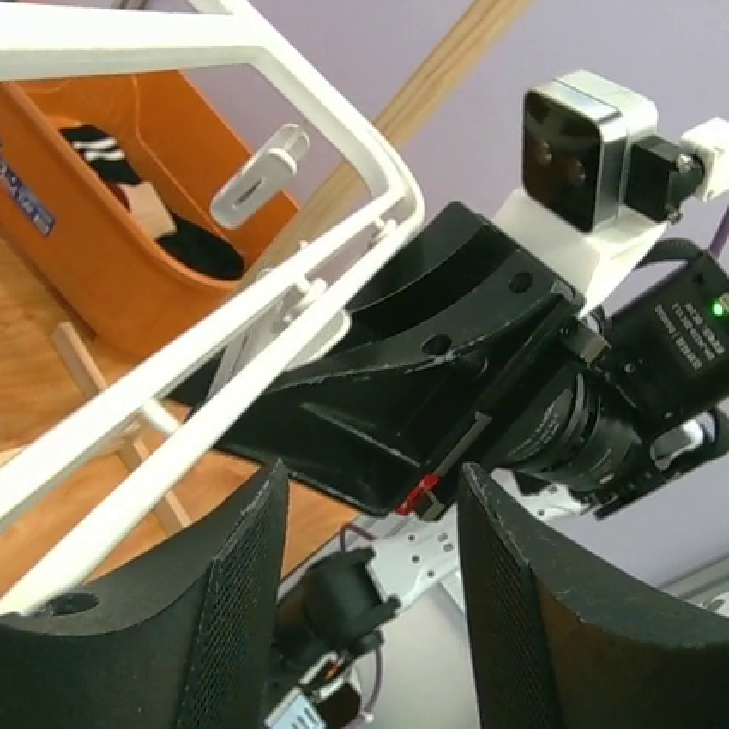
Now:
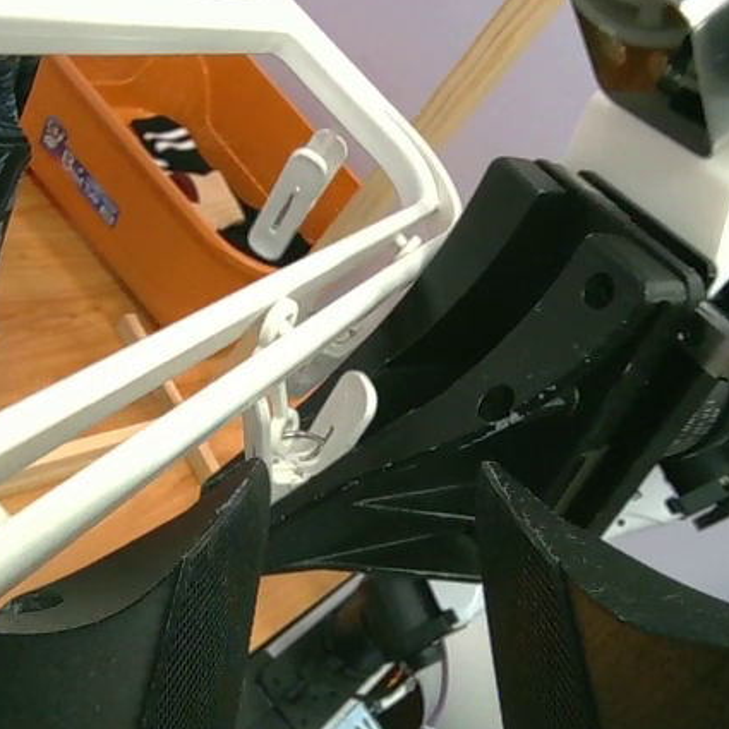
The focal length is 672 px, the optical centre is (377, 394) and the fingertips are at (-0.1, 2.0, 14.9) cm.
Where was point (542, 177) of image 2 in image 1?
[484, 220]
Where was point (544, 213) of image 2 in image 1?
[482, 242]
